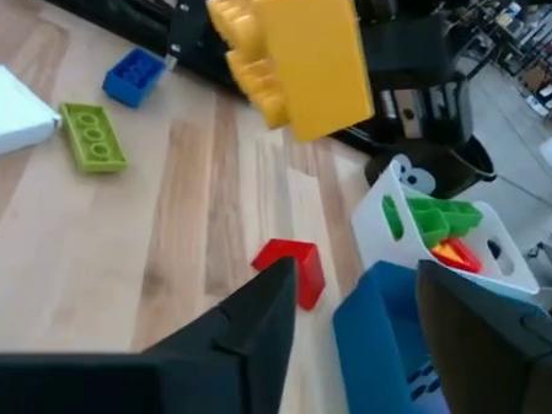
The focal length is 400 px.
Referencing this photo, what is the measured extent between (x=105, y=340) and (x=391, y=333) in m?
0.182

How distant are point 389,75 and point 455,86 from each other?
0.121ft

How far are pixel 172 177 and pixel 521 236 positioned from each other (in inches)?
139.31

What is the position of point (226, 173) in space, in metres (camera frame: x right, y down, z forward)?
(-0.047, -0.032, 0.398)

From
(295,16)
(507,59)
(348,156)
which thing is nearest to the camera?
(295,16)

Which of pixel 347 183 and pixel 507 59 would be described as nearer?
pixel 347 183

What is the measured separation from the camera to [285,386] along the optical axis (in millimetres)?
285

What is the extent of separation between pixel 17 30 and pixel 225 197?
230mm

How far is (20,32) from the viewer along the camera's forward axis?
1.217 feet

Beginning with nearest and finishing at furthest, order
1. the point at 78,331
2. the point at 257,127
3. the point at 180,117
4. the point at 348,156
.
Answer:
the point at 78,331
the point at 180,117
the point at 257,127
the point at 348,156

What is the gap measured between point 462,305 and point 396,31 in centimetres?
11.6

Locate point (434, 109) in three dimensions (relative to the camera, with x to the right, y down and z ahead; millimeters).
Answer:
(81, -50, 196)

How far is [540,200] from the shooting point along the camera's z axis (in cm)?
412.0

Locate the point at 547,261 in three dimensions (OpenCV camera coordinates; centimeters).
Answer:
(221.3, 44.2, 302.6)

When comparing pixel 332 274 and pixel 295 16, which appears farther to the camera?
pixel 332 274

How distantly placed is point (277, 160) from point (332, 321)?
195mm

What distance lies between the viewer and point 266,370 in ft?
0.239

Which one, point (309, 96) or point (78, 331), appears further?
point (78, 331)

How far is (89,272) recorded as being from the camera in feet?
0.876

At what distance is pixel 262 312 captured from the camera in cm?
7.3

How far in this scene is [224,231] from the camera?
0.348 meters

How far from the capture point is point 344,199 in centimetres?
48.2

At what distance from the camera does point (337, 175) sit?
1.671 ft
